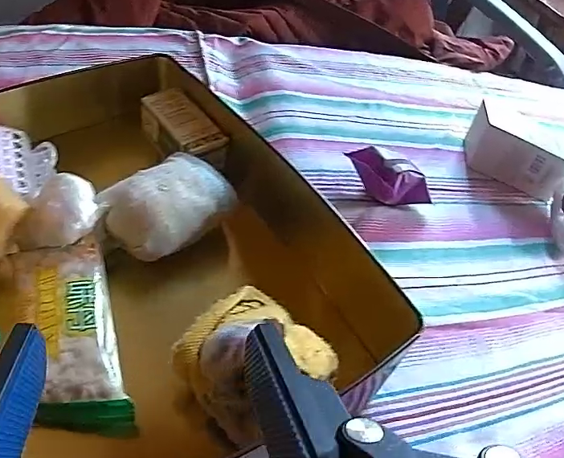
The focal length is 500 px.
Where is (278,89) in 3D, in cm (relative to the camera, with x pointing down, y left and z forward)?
(-12.7, 0.0, 44.6)

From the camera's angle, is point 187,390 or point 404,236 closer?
point 187,390

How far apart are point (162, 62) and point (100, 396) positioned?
254mm

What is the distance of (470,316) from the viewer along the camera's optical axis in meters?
0.312

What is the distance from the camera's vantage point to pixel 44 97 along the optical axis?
0.316 meters

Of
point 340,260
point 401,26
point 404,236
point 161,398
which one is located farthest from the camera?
point 401,26

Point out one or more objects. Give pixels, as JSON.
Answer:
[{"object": "gold tin", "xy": [324, 196]}]

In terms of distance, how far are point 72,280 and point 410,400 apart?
0.638 feet

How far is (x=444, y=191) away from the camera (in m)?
0.401

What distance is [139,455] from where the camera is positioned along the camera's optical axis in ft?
0.690

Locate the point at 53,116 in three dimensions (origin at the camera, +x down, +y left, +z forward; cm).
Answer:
(-8.4, 16.6, 33.0)

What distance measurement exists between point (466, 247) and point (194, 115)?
8.78 inches

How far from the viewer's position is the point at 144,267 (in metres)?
0.283

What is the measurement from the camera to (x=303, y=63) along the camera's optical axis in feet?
1.630

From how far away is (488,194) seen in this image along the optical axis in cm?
41.7

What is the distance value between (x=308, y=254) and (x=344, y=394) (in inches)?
4.49

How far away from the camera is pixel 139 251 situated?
0.264m

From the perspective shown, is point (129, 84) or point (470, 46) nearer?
point (129, 84)
